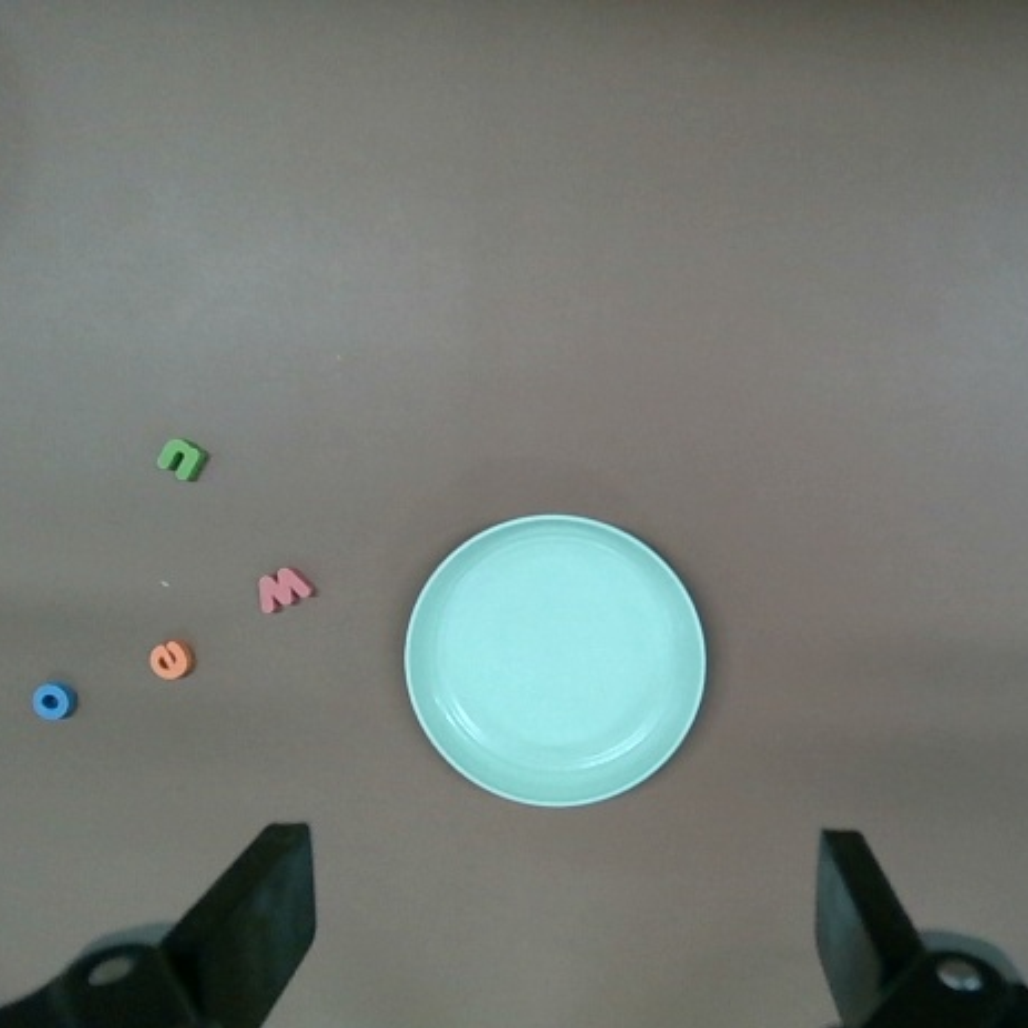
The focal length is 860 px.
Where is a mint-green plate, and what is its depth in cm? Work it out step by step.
Position in the image: (558, 660)
Edges: (405, 660), (704, 660)
Apparent size = 704 - 405 = 299 px
Physical size ≈ 19.8 cm
Depth = focal length * physical size / apparent size = 860 * 19.8 / 299 = 56.9 cm
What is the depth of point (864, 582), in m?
0.582
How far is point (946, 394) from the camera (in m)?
0.566
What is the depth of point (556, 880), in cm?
61.0
